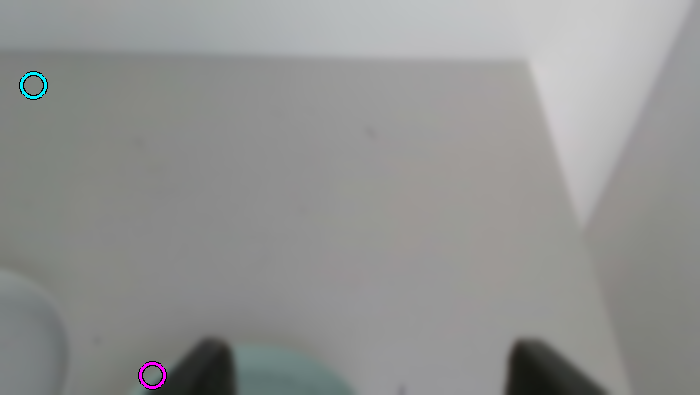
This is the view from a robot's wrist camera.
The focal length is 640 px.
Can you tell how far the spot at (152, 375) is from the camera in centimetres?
43.1 centimeters.
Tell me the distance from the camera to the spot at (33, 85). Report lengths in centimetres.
61.9 centimeters.
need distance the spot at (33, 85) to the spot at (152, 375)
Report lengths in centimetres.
34.1 centimeters.
